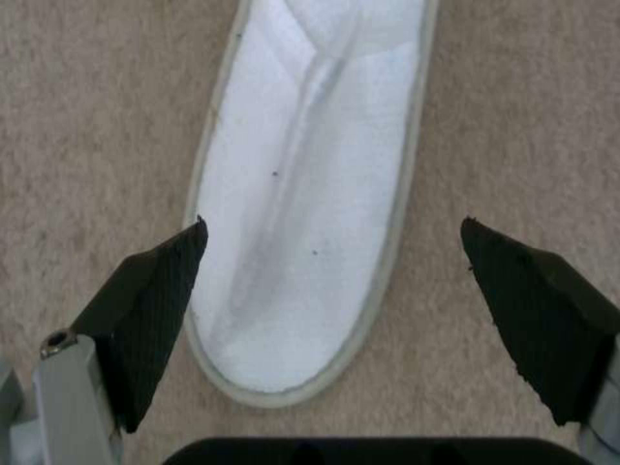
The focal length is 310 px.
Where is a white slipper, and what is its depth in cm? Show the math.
Location: (310, 194)
Endpoints: (192, 180), (403, 211)
Span in pixels = sqrt((403 - 192)**2 + (211 - 180)**2) = 213 px
Physical span ~ 12.0 cm
Depth = focal length * physical span / span in pixels = 310 * 12.0 / 213 = 17.5 cm
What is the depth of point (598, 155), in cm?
16.3
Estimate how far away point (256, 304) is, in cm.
17.2
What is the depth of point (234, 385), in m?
0.186
